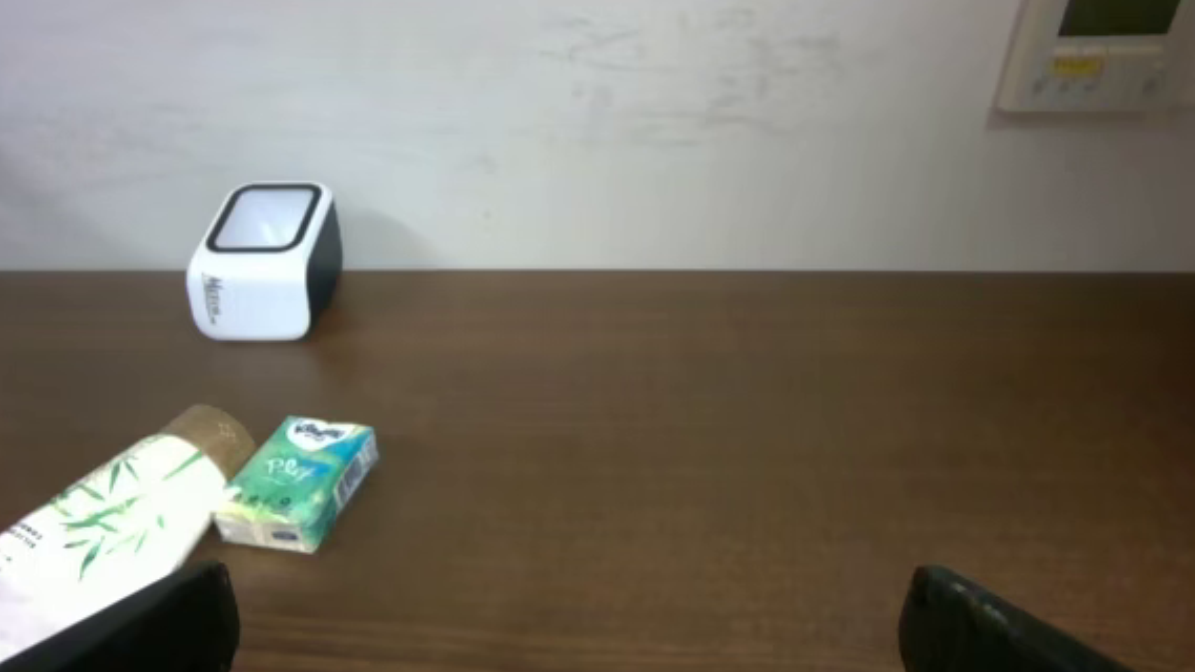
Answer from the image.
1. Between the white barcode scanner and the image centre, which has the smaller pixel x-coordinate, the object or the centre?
the object
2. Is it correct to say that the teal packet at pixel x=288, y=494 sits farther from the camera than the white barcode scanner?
no
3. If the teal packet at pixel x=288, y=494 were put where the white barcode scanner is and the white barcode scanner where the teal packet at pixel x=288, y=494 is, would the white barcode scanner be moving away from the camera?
no
